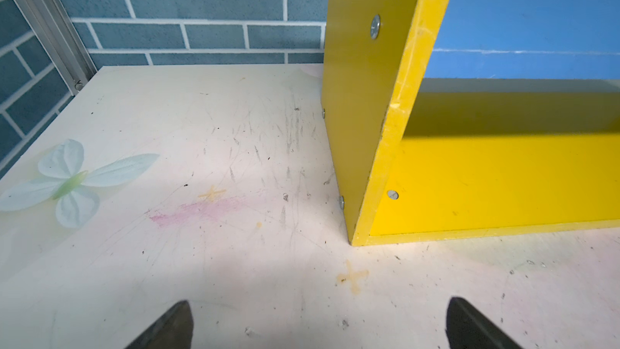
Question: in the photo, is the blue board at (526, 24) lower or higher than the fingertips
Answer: higher

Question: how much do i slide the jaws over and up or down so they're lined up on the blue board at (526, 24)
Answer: 12.4 cm to the right / 8.6 cm up

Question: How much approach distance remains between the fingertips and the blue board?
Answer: 10.6 cm

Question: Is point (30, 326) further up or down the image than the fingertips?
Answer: down

